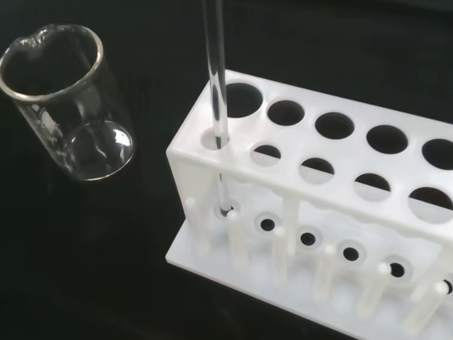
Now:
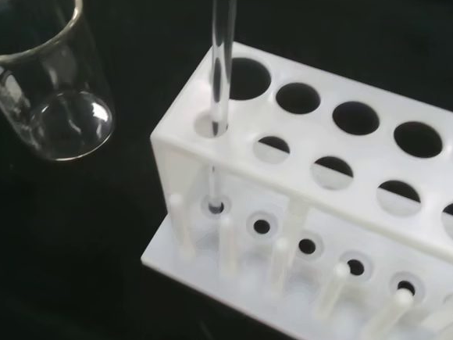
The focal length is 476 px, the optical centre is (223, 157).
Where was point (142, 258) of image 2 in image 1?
[166, 257]
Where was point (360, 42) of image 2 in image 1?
[345, 58]
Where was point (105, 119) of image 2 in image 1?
[127, 144]
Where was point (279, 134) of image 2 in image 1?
[271, 143]
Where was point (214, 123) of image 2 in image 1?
[217, 138]
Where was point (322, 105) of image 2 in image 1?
[306, 116]
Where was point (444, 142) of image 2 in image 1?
[409, 140]
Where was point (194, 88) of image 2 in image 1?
[199, 111]
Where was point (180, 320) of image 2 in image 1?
[202, 308]
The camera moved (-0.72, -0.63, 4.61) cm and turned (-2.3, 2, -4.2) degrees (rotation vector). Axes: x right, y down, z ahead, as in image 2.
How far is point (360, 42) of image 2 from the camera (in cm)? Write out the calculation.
Match in image 1: (345, 58)
Lens distortion: small
With the camera's turn undone = (345, 58) rotated by (2.3, -2, 4.2) degrees = (336, 47)
Parallax in x = 336 - 360 = -24 px
Pixels from centre = 336 - 223 = 113 px
Depth = (focal length × move right - pixels from centre × move ahead) / parallax = (476 × (-0.72) - 113 × 4.61) / (-24) = (-342.72 - 520.93) / (-24) = -863.65 / (-24) = 36.0 cm
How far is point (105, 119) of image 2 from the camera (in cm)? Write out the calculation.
Match in image 1: (127, 144)
Lens distortion: small
With the camera's turn undone = (127, 144) rotated by (2.3, -2, 4.2) degrees = (111, 117)
Parallax in x = 111 - 105 = 6 px, too small to triangulate
Depth by eye ≈ 31.5 cm
